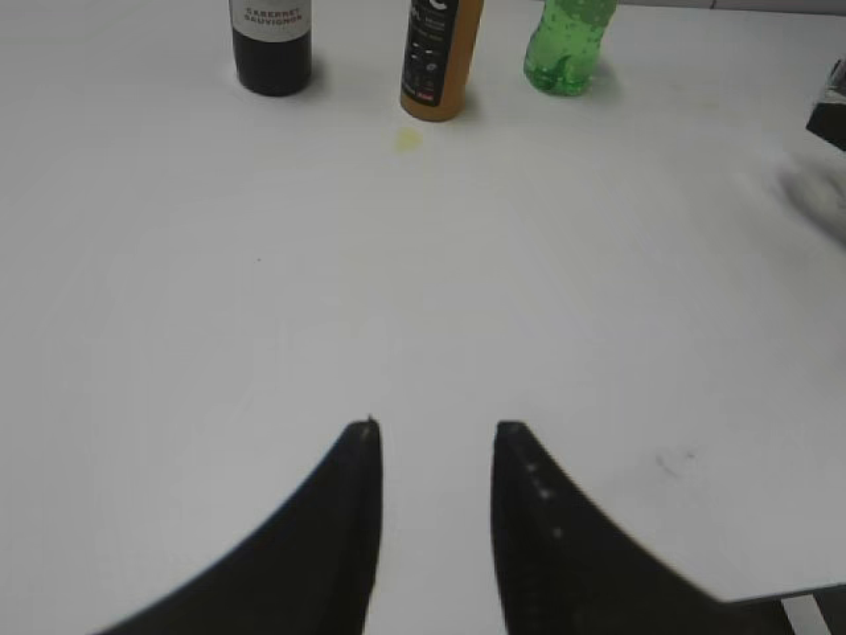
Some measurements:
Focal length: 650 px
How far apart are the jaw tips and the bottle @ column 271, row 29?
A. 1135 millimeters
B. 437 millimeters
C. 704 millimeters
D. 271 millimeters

B

